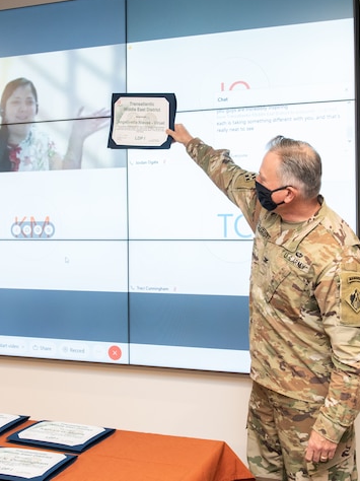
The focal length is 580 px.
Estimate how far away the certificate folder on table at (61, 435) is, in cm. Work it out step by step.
Endpoints: (7, 439), (114, 429)
Real size ≈ 34.5 cm
Size in pixels = √((114 - 7)² + (439 - 429)²) = 107 px
Depth = focal length · real size / size in pixels = 580 · 34.5 / 107 = 187.0 cm
